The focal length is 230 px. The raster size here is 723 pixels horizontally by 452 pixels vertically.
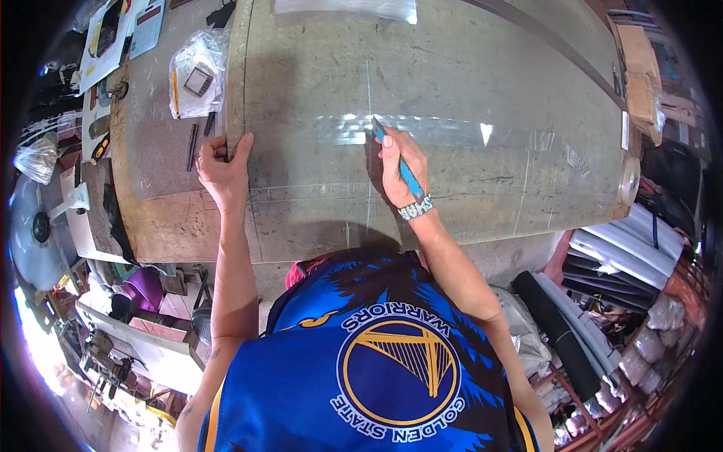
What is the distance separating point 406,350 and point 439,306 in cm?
8.2

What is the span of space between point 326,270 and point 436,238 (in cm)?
18.2

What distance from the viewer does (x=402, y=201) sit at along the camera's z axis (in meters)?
0.34

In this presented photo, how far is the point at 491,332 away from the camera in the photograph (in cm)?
27.9

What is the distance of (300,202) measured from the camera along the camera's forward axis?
0.40 metres

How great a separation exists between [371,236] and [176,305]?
199.8 centimetres

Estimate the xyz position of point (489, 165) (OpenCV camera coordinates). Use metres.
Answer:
(0.265, -0.123, 0.434)

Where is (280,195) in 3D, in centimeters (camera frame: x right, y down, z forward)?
(-14.7, -4.7, 38.1)

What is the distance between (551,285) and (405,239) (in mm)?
2329

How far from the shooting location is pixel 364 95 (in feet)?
1.13

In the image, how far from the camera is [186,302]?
1.41 metres

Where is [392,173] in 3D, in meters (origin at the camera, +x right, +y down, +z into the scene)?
(0.037, -0.070, 0.321)

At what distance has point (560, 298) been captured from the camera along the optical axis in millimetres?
1551

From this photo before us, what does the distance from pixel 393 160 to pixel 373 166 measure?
84 millimetres

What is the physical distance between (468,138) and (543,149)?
0.26 metres

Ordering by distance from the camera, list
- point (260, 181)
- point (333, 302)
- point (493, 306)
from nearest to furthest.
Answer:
point (333, 302) → point (493, 306) → point (260, 181)

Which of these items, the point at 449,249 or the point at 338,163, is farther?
the point at 338,163

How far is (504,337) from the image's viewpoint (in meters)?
0.27

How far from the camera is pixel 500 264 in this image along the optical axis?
172.7cm

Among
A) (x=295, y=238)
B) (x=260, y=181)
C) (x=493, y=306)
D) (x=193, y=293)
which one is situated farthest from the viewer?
(x=193, y=293)

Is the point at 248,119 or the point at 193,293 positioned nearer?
the point at 248,119

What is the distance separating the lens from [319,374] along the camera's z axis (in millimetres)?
157

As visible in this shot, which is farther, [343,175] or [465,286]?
[343,175]
